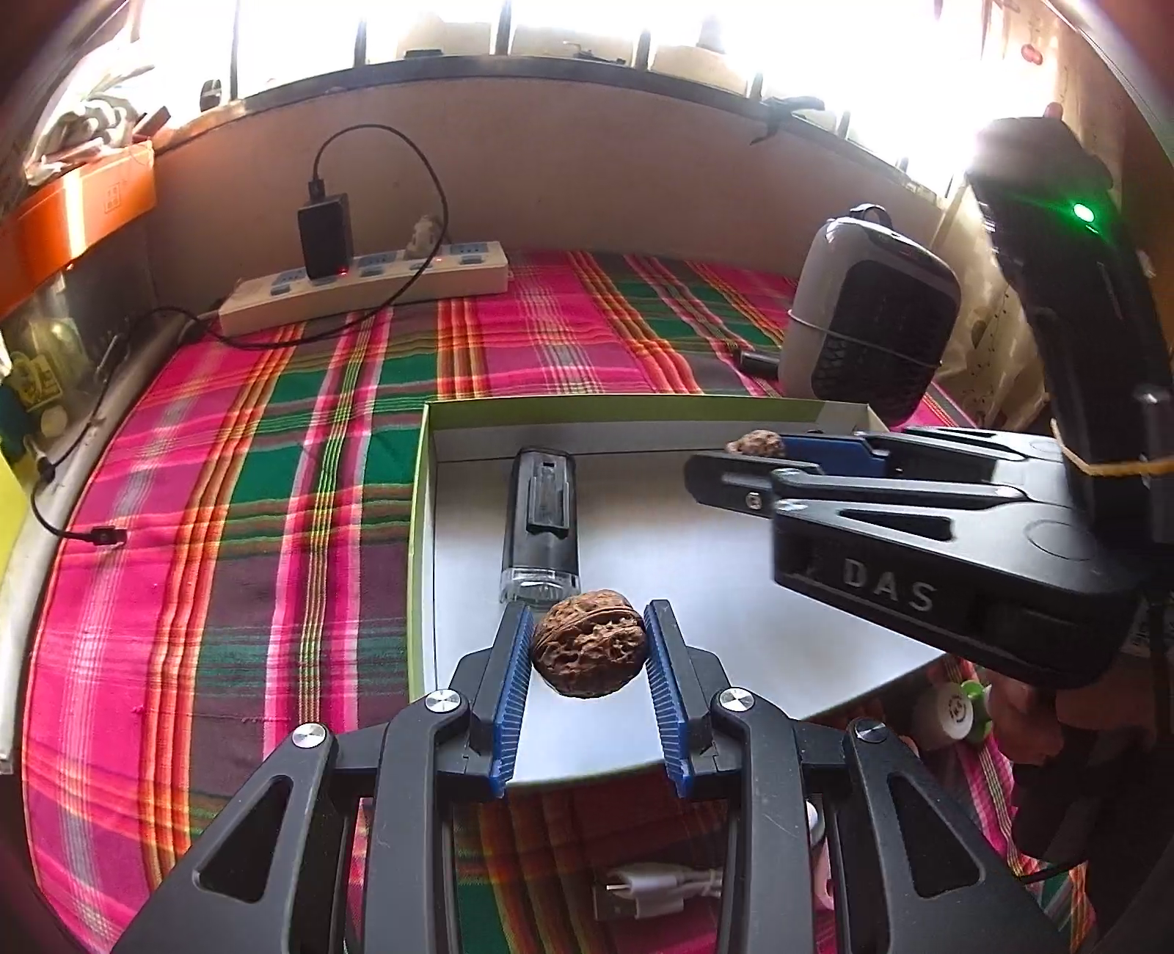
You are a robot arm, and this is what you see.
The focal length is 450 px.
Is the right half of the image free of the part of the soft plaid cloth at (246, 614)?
yes
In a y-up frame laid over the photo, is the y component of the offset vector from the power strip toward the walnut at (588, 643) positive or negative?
negative
